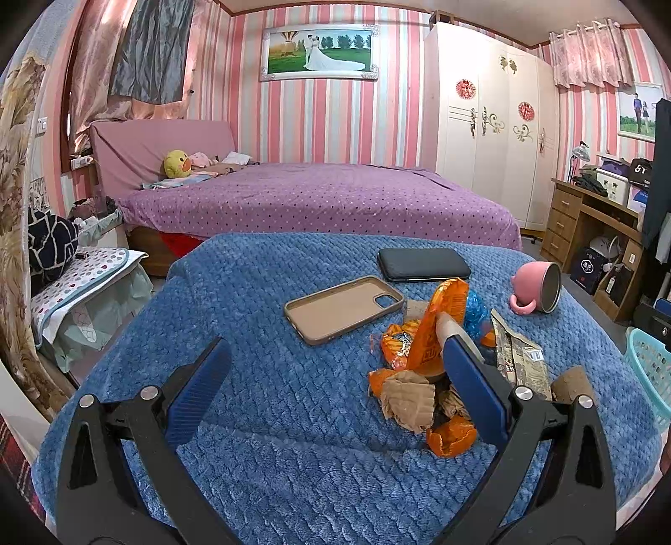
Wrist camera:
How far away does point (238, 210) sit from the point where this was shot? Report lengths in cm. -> roughly 101.5 cm
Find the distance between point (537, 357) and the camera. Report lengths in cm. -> roughly 20.8 cm
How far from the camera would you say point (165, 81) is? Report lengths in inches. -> roughly 47.2 in
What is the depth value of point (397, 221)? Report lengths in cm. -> roughly 100.2 cm
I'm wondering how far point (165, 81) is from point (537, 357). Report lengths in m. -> roughly 2.283 m
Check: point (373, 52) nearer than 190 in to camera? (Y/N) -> Y
